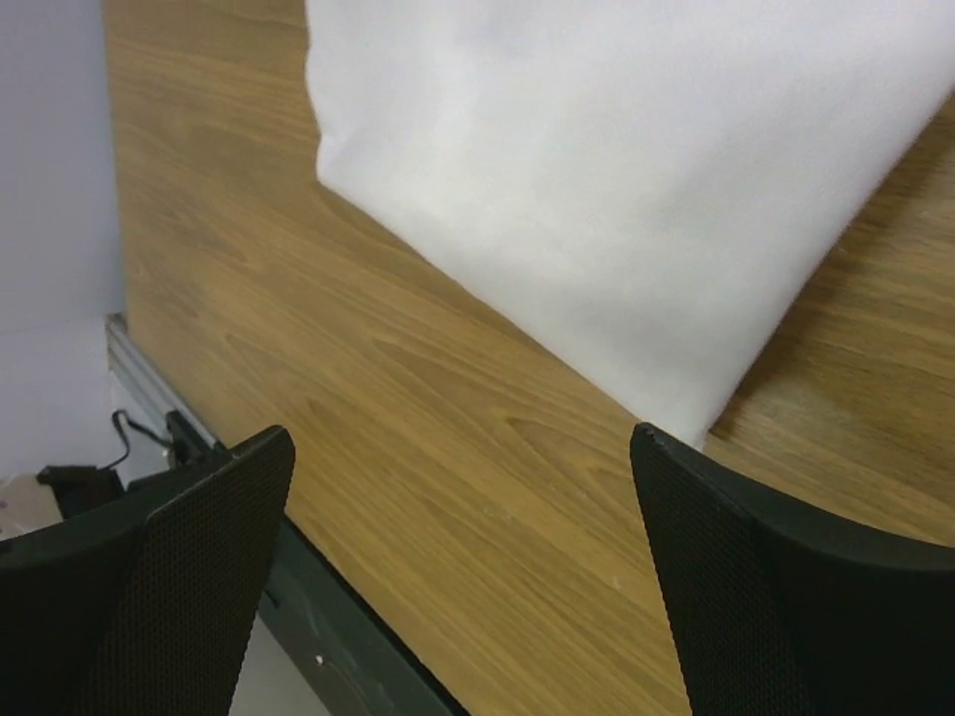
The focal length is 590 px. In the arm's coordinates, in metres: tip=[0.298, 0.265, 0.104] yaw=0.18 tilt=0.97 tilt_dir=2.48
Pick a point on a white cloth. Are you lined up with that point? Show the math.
White cloth: pixel (634, 172)
Going straight down, the gripper lands at: (598, 391)
Error right in the picture ~ 0.017 m
Error up in the picture ~ 0.068 m
Picture right, in the arm's axes = (cos(yaw), sin(yaw)) = (cos(0.18), sin(0.18)) = (0.984, 0.179)
Picture up, in the arm's axes = (-sin(yaw), cos(yaw)) = (-0.179, 0.984)
Move = error right * picture right + error up * picture up = 0.017 * (0.984, 0.179) + 0.068 * (-0.179, 0.984) = (0.005, 0.070) m
Goal = tip + move = (0.298, 0.265) + (0.005, 0.070) = (0.303, 0.335) m
Distance to move = sqrt(0.005**2 + 0.070**2) = 0.070 m
Lined up (within 0.02 m)? 0.070 >= 0.02, so no
